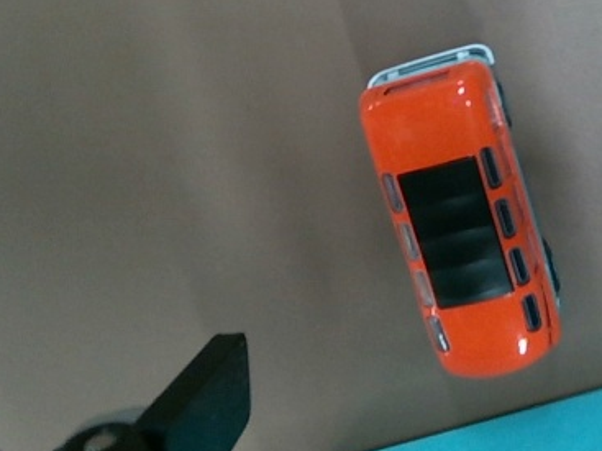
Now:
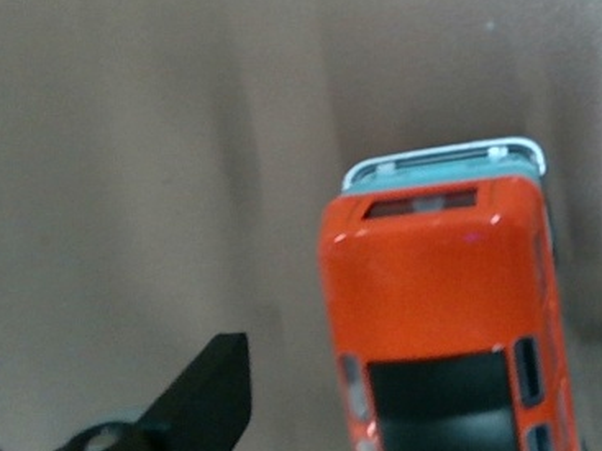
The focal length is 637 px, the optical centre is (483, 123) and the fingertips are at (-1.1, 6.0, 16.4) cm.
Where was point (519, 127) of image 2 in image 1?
[474, 38]
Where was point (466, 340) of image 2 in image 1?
[452, 153]
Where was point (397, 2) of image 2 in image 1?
out of view
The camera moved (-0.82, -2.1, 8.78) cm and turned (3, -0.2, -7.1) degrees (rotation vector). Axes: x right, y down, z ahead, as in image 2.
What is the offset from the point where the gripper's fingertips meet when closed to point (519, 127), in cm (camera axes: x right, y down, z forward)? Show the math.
In image 1: (474, 38)
Lens distortion: small
Without the rotation = (474, 38) rotated by (-3, 0.2, 7.1) degrees = (485, 71)
Parallax in y = 71 − 127 = -56 px
Pixels from centre = 71 − 123 = -52 px
Depth = (focal length × move down − pixels from centre × move ahead) / parallax = (637 × (-2.1) − (-52) × 8.78) / (-56) = (-1337.7 − (-456.56)) / (-56) = -881.14 / (-56) = 15.7 cm
Right of the camera = (x − centre x) × depth / focal length = (519 − 483) × 15.7 / 637 = 0.9 cm
Down from the camera = (y − centre y) × depth / focal length = (127 − 123) × 15.7 / 637 = 0.1 cm
Offset = (right, down, depth) − fingertips = (0.9, 0.1, 15.7) − (-1.1, 6.0, 16.4) = (2.0, -5.9, -0.7) cm
Would the fingertips close on that exact spot? no
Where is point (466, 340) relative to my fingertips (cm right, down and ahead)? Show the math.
In image 1: (452, 153)
Lens distortion: small
Without the rotation = (452, 153) rotated by (-3, 0.2, 7.1) degrees = (449, 183)
Parallax in y = 183 − 340 = -157 px
Pixels from centre = 183 − 123 = 60 px
Depth = (focal length × move down − pixels from centre × move ahead) / parallax = (637 × (-2.1) − 60 × 8.78) / (-157) = (-1337.7 − 526.8) / (-157) = -1864.5 / (-157) = 11.9 cm
Right of the camera = (x − centre x) × depth / focal length = (466 − 483) × 11.9 / 637 = -0.3 cm
Down from the camera = (y − centre y) × depth / focal length = (340 − 123) × 11.9 / 637 = 4.1 cm
Offset = (right, down, depth) − fingertips = (-0.3, 4.1, 11.9) − (-1.1, 6.0, 16.4) = (0.8, -1.9, -4.5) cm
Would the fingertips close on that exact spot? no
